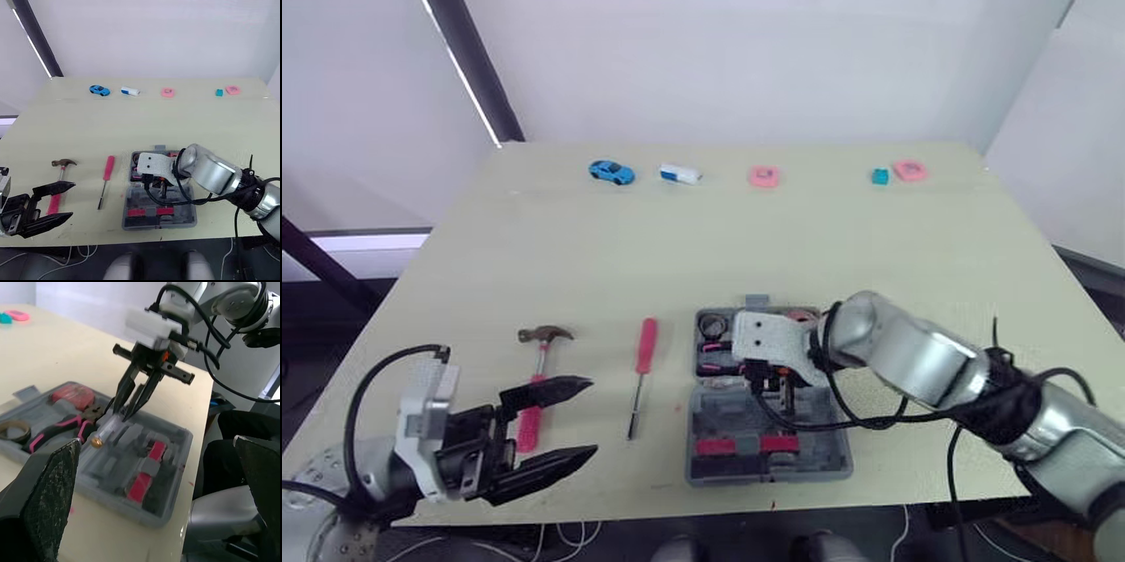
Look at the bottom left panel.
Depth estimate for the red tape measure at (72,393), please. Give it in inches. 15.1 inches
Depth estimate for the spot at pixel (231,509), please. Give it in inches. 15.8 inches
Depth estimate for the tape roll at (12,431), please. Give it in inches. 10.9 inches
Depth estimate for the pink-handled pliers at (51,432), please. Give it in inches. 11.5 inches
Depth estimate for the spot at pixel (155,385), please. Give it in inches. 11.1 inches
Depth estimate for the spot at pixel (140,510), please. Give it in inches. 8.9 inches
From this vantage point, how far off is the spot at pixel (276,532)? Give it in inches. 3.0 inches
